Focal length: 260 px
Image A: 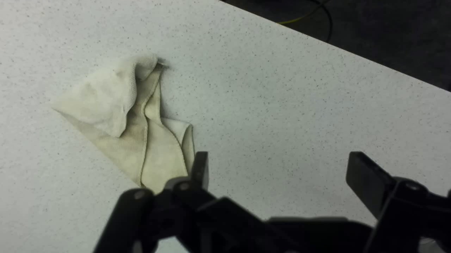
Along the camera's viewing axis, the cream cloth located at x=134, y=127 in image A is 34.5 cm out.
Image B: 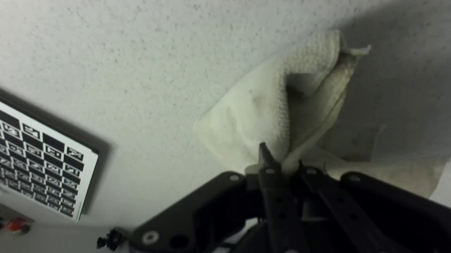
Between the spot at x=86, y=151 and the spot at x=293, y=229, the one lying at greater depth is the spot at x=86, y=151.
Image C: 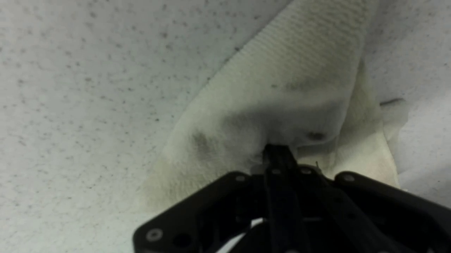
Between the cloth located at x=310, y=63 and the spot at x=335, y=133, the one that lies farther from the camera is the spot at x=335, y=133.
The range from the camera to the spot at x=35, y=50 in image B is 25.2 cm.
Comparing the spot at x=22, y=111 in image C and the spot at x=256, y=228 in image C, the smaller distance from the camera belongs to the spot at x=256, y=228 in image C.
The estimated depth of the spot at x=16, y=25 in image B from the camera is 23.4 cm.
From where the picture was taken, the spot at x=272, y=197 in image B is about 9.9 cm away.
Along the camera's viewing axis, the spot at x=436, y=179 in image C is 28.2 cm out.
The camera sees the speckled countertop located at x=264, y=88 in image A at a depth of 34.4 cm.
